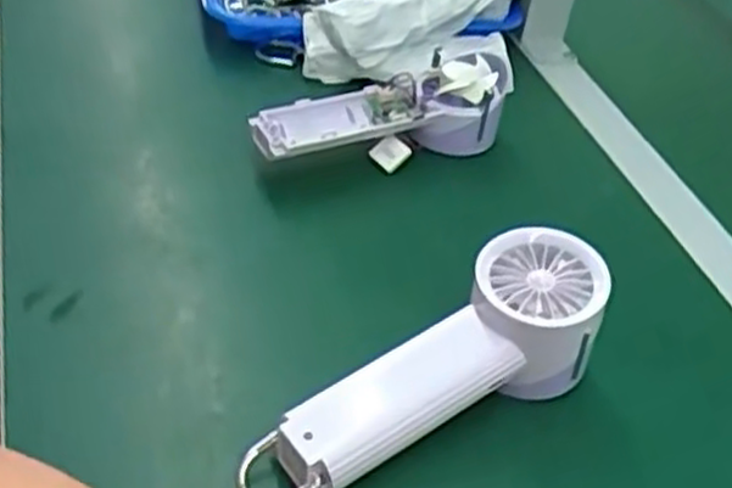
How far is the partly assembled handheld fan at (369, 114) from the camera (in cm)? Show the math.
Edge pixels: (250, 134), (509, 89)
True size ≈ 17.2 cm
Size in pixels = sqrt((509 - 250)^2 + (134 - 89)^2) = 263 px
Focal length ≈ 890 px
Depth = focal length * true size / size in pixels = 890 * 17.2 / 263 = 58.2 cm
